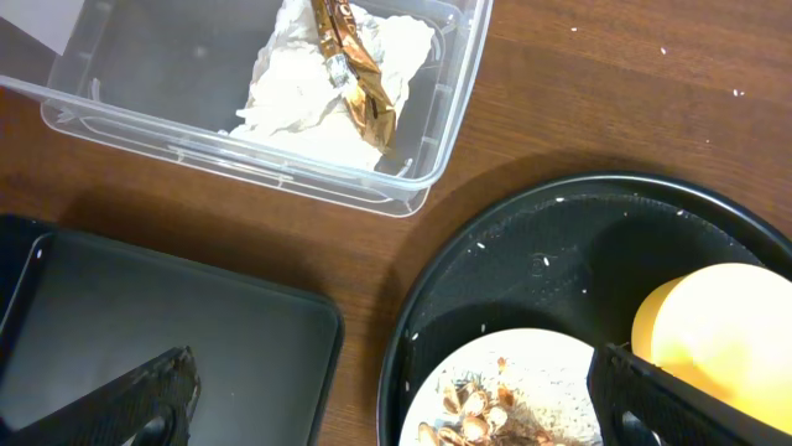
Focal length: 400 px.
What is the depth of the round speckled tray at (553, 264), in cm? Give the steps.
Real span: about 28.9 cm
Edge pixels: (387, 348), (732, 203)
Span in pixels = sqrt((732 - 387)^2 + (348 - 203)^2) = 374 px
Depth = focal length * real span / span in pixels = 400 * 28.9 / 374 = 30.9 cm
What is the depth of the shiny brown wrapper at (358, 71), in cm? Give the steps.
Real span: about 3.3 cm
Edge pixels: (335, 82), (375, 64)
Span in pixels = sqrt((375 - 335)^2 + (82 - 64)^2) = 44 px
Depth = focal length * real span / span in pixels = 400 * 3.3 / 44 = 30.0 cm
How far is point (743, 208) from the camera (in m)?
0.31
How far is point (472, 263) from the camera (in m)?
0.32
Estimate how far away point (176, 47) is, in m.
0.34
